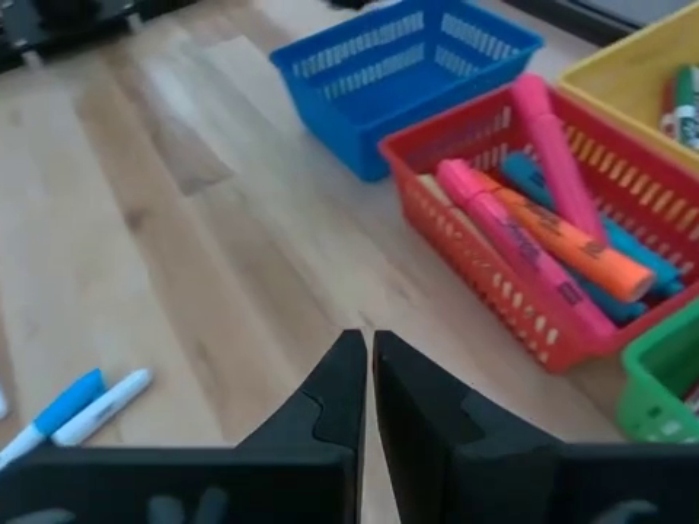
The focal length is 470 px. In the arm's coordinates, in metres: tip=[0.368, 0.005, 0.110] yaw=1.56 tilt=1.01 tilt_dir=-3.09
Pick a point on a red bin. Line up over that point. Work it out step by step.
Red bin: at (568, 248)
Where the gripper would land: (369, 478)
Offset right in the picture ≈ 0.104 m
Offset up in the picture ≈ 0.098 m
Picture right, in the arm's axes = (cos(yaw), sin(yaw)) = (cos(1.56), sin(1.56)) = (0.011, 1.000)
Picture up, in the arm's axes = (-sin(yaw), cos(yaw)) = (-1.000, 0.011)
Move = offset right * picture right + offset up * picture up = 0.104 * (0.011, 1.000) + 0.098 * (-1.000, 0.011) = (-0.097, 0.105) m
Goal = tip + move = (0.368, 0.005) + (-0.097, 0.105) = (0.271, 0.110) m
Length of the move = sqrt((-0.097)^2 + 0.105^2) = 0.143 m
Lined up already (within 0.02 m)? 0.143 >= 0.02, so no
